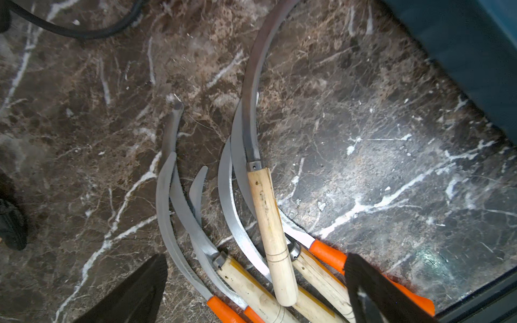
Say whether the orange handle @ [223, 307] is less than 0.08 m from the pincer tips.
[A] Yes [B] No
B
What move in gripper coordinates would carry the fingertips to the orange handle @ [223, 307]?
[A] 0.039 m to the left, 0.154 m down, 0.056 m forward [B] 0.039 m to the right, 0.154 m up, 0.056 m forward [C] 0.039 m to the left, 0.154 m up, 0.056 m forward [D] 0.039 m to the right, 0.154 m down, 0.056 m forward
A
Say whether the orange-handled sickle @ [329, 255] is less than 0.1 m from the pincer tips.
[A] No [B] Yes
A
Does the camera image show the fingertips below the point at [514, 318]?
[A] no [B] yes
A
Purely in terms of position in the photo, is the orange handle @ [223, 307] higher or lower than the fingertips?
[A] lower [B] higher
A
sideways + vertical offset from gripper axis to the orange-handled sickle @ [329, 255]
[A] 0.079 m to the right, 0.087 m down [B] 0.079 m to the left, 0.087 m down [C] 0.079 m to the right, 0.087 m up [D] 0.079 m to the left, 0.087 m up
A
